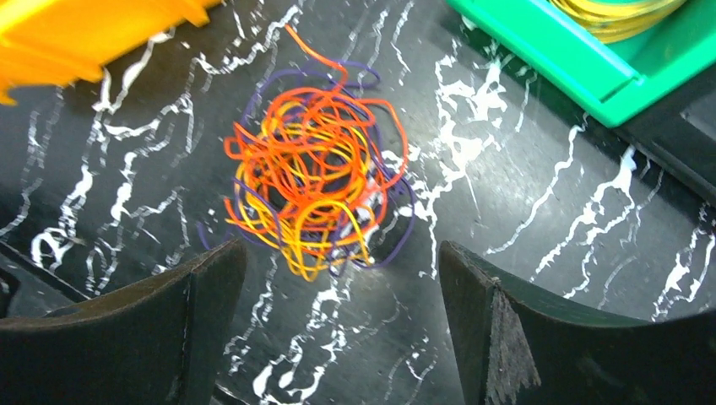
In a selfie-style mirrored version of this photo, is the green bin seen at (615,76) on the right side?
no

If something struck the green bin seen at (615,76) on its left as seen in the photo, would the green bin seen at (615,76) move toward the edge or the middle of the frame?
the edge

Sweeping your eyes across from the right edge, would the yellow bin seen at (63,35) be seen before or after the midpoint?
after

